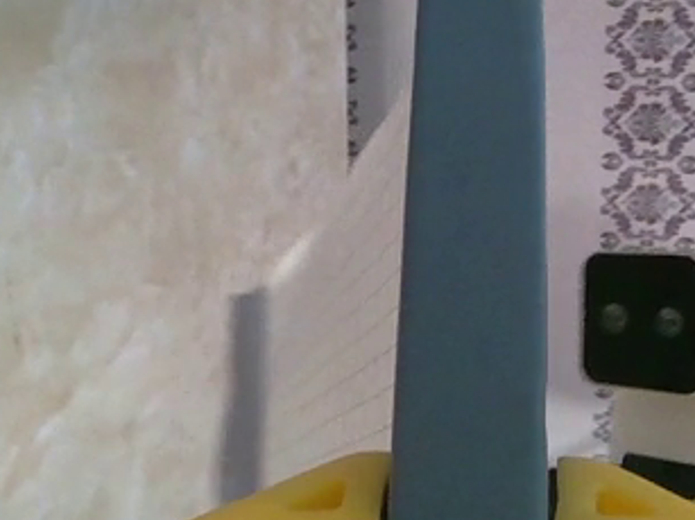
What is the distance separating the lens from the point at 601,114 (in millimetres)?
631

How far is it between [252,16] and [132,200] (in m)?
0.14

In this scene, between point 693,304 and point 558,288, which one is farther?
point 558,288

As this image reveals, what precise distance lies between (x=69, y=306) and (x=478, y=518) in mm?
350

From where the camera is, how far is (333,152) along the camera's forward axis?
2.027 ft

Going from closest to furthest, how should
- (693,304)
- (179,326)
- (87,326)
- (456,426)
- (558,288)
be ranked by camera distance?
(456,426)
(693,304)
(87,326)
(179,326)
(558,288)

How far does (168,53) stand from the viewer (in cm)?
44.3

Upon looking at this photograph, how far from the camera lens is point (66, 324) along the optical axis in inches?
15.76

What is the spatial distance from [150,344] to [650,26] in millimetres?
399

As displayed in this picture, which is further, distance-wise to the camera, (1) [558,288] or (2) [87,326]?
(1) [558,288]

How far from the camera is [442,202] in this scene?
0.278 feet

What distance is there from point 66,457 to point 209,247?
5.19 inches

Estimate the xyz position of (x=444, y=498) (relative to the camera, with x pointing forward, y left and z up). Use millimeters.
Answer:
(76, -8, -20)

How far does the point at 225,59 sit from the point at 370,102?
0.763 feet

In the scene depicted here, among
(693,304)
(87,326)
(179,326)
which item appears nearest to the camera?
(693,304)

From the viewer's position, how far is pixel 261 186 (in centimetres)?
53.6

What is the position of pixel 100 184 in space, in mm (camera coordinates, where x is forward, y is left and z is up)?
(409, 108, 34)

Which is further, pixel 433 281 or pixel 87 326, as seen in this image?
pixel 87 326

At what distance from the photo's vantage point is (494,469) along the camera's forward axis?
77 mm

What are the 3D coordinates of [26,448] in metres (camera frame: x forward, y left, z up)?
(0.387, 0.129, -0.076)

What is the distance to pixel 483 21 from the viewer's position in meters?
0.09

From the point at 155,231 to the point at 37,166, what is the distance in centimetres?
8.4

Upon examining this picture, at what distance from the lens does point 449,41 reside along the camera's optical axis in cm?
9.1
